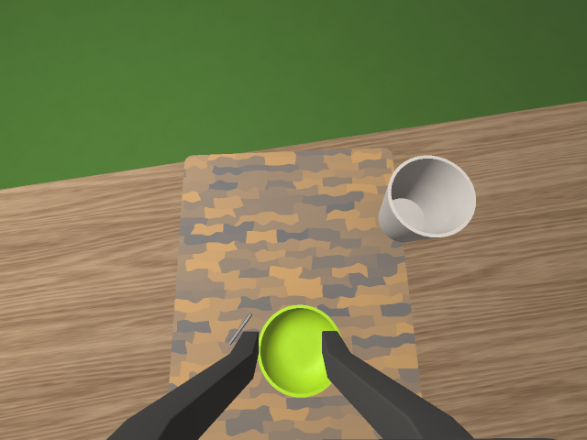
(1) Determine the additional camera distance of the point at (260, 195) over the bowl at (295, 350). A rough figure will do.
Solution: 5 cm.
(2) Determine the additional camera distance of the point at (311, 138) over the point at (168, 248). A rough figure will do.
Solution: 75 cm.
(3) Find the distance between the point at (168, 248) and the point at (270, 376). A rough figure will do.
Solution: 18 cm.
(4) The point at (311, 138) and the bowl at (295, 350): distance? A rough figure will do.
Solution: 89 cm.
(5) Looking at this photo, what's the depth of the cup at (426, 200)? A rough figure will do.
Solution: 33 cm.
